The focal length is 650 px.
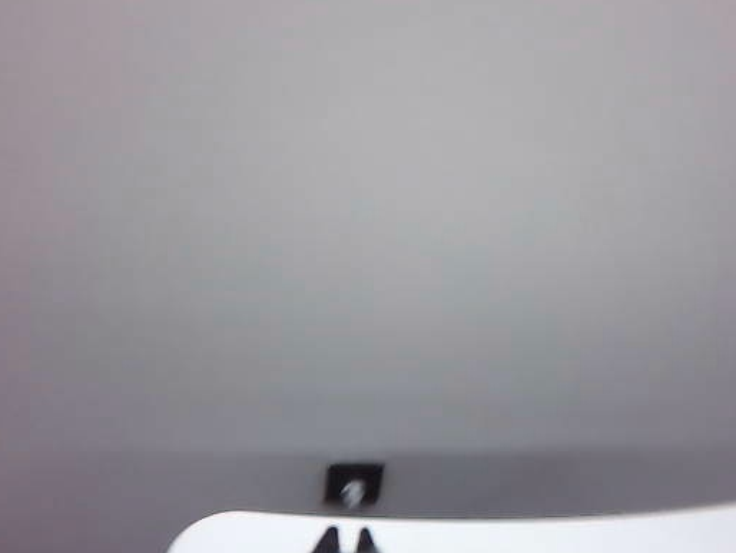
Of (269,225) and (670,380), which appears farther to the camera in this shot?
(670,380)

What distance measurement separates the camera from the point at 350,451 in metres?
0.979

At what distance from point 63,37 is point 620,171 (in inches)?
24.82

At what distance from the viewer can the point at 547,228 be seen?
2.691ft

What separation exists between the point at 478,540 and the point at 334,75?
487 millimetres

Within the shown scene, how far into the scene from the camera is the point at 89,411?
897 mm

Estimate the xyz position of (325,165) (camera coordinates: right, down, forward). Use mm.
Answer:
(-48, -127, 754)

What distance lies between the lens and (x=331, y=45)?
691 mm

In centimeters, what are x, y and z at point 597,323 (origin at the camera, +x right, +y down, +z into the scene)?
(32.5, 6.6, 90.2)

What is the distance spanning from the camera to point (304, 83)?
0.708 meters

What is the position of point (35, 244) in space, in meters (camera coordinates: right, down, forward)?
(-0.377, -0.036, 0.769)

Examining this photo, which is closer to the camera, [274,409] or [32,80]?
[32,80]

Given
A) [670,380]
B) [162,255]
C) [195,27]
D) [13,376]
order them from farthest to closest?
[670,380] > [13,376] > [162,255] > [195,27]

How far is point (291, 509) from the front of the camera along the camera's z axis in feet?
3.373

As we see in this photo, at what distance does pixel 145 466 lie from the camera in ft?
3.132

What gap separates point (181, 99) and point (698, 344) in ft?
2.555

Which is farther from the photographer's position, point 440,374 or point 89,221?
point 440,374

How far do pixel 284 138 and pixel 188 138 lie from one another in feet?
0.335

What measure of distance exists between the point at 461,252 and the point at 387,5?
307 millimetres

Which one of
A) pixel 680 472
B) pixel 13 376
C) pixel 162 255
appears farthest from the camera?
pixel 680 472

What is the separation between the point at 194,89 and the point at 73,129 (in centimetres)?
13.3

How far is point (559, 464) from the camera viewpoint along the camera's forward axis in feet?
3.393

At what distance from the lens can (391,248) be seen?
815mm
